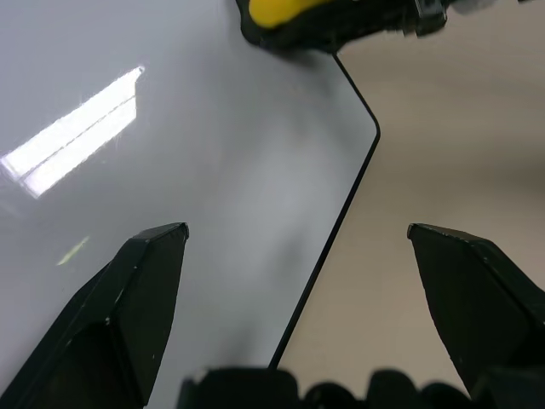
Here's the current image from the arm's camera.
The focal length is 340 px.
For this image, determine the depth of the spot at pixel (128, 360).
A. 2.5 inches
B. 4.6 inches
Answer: A.
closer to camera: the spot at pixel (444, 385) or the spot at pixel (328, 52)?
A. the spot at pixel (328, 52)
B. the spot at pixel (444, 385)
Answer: B.
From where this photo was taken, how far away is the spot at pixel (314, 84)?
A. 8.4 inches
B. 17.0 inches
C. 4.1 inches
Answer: A.
